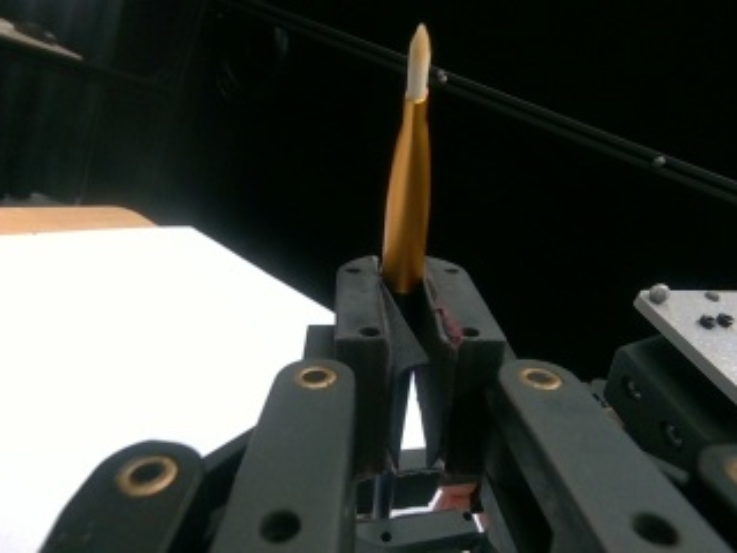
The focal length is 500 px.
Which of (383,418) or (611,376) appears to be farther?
(611,376)

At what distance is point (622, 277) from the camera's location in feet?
3.63

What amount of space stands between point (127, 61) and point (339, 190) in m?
0.68

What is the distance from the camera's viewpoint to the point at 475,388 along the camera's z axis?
8.0cm

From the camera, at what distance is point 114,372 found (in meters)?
0.31

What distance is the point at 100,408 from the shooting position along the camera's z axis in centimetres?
27.5

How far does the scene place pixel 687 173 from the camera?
1.04 metres

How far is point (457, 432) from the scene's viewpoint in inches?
3.24

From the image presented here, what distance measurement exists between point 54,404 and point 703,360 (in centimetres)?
29.8

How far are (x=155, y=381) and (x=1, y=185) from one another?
222.6 cm

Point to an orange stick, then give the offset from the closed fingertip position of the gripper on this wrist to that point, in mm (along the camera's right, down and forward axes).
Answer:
(408, 173), offset (3, -28, -13)

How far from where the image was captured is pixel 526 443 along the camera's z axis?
0.06 meters

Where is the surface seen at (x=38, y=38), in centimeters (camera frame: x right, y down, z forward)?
(-81.4, -58.6, 118.7)

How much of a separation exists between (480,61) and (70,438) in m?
1.18

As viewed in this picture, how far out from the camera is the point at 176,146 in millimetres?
1442

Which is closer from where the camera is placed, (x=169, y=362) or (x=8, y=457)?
(x=8, y=457)

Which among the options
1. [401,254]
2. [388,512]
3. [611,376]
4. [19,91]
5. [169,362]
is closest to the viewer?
[401,254]

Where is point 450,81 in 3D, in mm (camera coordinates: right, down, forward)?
(191, -459, 1186)
